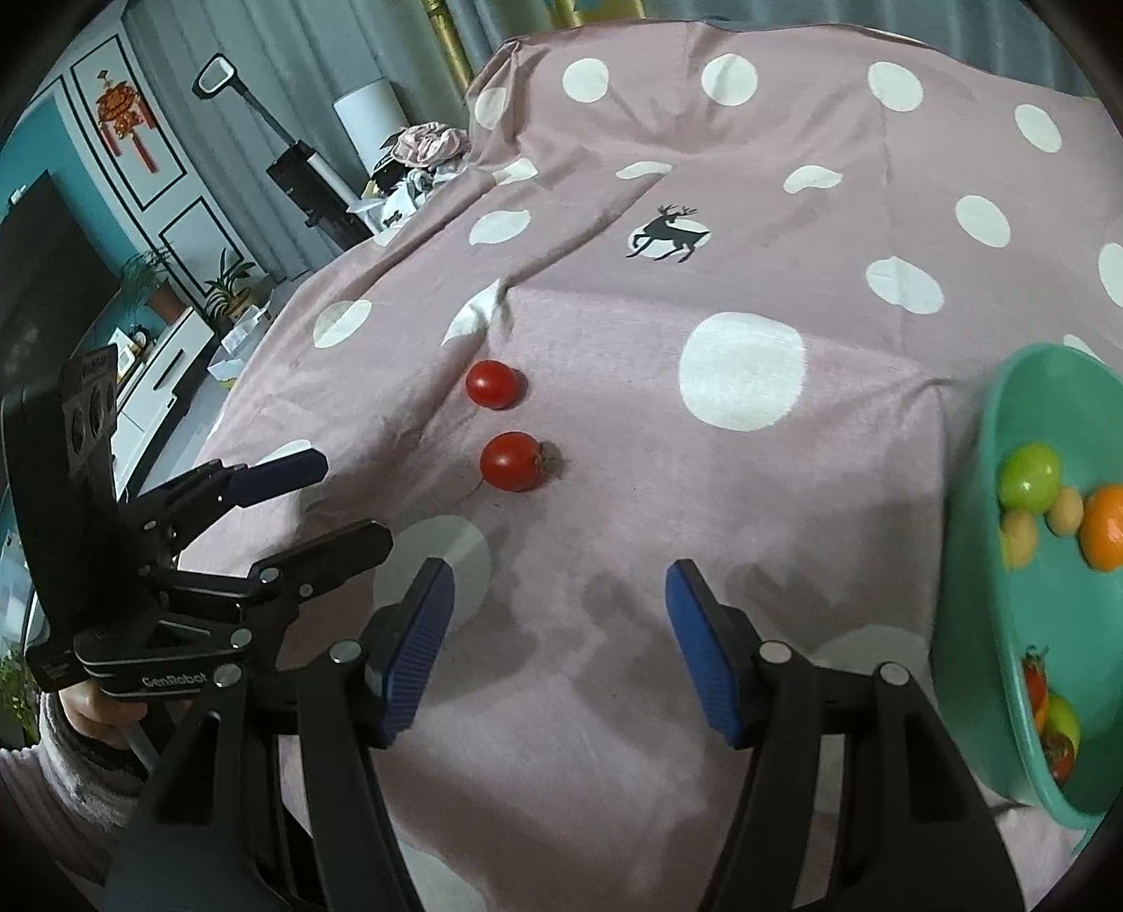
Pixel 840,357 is 2.4 centimeters above the table.
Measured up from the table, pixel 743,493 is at 0.0 centimeters.
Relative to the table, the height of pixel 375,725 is 11.5 centimeters.
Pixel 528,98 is 9.9 centimeters above the table.
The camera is 18.0 centimeters above the table.
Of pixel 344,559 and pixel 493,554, pixel 344,559 is higher.
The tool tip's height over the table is 5.6 centimeters.
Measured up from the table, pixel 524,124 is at 6.2 centimeters.
